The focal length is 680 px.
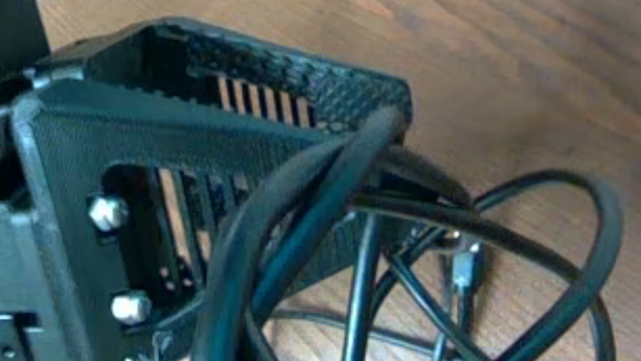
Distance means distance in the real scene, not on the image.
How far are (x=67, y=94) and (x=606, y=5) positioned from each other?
32.7cm

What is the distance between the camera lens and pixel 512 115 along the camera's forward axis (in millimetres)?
375

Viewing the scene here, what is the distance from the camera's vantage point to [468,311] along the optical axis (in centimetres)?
34.8

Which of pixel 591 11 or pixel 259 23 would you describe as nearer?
pixel 591 11

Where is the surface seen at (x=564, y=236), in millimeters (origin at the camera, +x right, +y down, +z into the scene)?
(111, 26, 346)

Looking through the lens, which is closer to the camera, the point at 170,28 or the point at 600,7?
the point at 170,28

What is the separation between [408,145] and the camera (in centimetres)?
39.0

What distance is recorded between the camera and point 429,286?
359mm

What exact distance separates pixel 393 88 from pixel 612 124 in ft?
0.654

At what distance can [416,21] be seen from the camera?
41.5 cm

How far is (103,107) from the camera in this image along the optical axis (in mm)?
121

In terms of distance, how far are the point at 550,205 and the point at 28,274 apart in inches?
11.00

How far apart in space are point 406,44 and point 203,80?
23.0cm

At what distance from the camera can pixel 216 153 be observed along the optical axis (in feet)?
0.413

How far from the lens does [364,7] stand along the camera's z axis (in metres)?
0.432

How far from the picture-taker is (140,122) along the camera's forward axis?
0.121 meters

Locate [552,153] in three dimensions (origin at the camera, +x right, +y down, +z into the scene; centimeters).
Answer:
(11.0, -1.3, 36.1)

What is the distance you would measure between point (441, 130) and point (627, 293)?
118 millimetres

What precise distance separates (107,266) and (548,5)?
1.062 ft

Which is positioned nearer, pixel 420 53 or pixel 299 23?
pixel 420 53

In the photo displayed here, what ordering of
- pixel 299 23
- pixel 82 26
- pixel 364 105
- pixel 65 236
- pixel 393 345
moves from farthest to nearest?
pixel 82 26 → pixel 299 23 → pixel 393 345 → pixel 364 105 → pixel 65 236

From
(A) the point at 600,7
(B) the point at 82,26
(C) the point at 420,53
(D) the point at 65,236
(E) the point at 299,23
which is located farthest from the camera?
(B) the point at 82,26

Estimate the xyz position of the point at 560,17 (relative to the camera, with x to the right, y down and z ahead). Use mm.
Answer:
(121, -85, 384)
